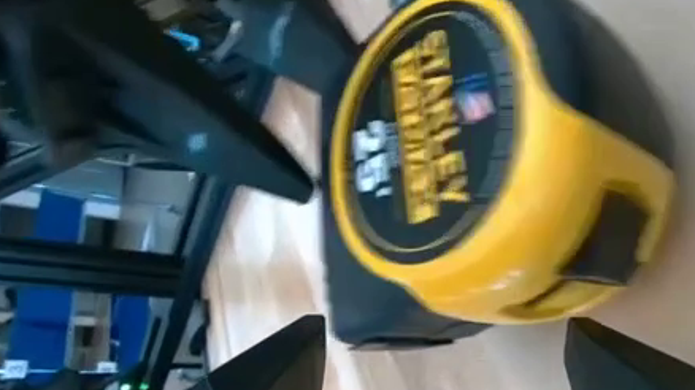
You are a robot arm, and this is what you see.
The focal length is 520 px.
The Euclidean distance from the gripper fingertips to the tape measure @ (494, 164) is 3.7 centimetres.
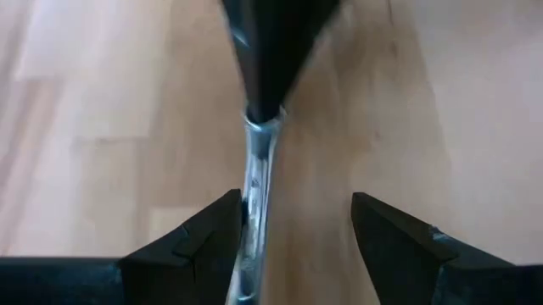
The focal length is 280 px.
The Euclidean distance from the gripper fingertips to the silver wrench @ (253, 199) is 1.8 centimetres.
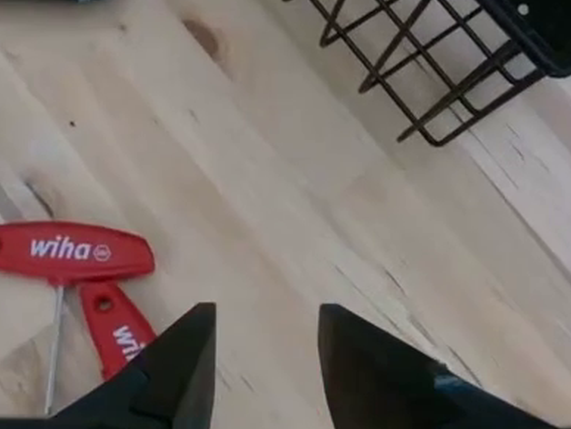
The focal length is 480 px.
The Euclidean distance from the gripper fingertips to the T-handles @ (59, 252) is 12.0 centimetres.
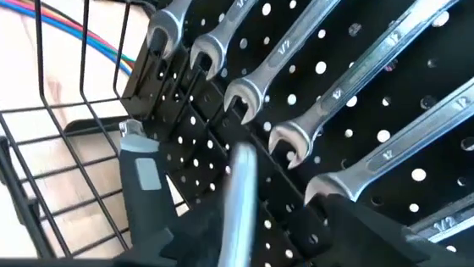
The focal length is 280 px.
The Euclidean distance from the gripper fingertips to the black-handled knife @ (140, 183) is 12.0 centimetres.
